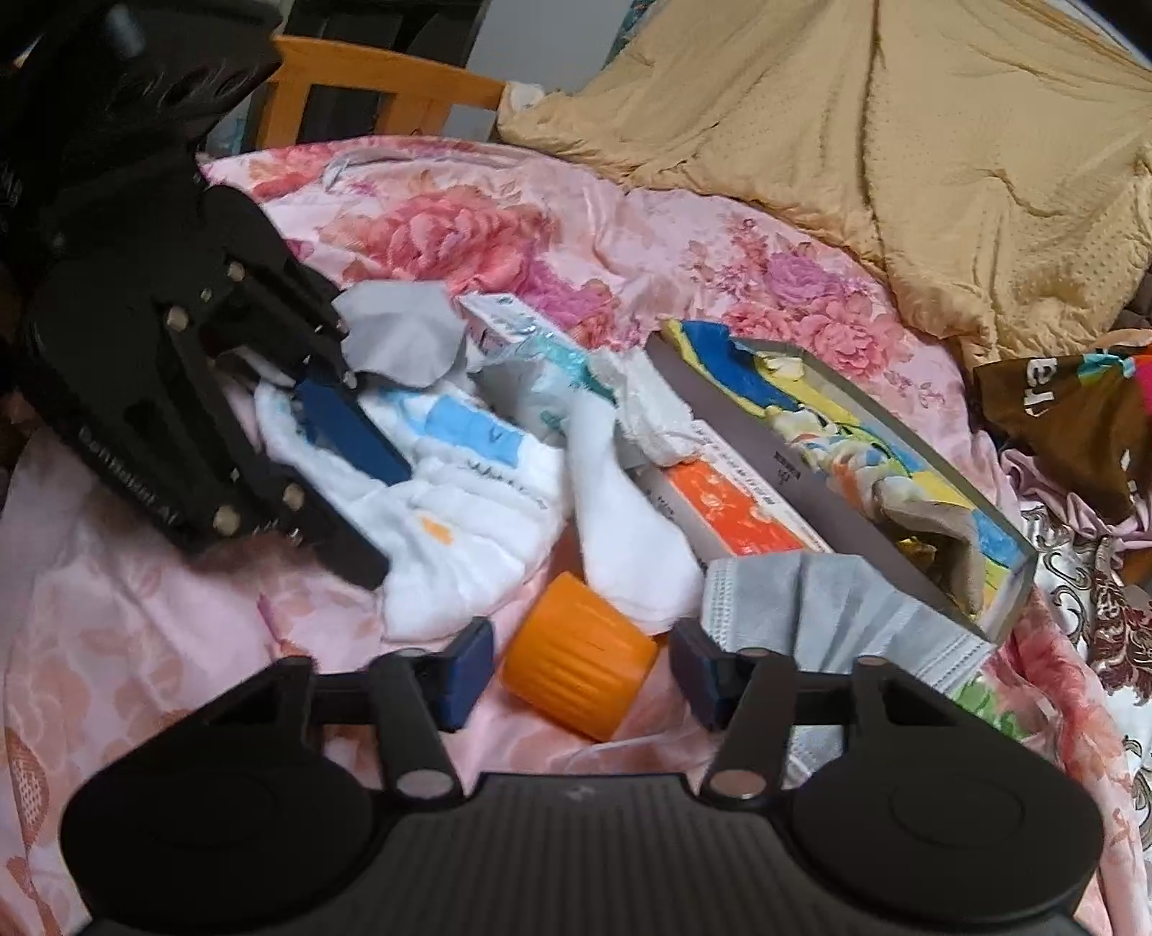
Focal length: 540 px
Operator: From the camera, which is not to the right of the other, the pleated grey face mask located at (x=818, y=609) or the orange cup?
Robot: the orange cup
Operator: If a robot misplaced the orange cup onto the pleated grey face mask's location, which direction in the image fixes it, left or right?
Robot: left
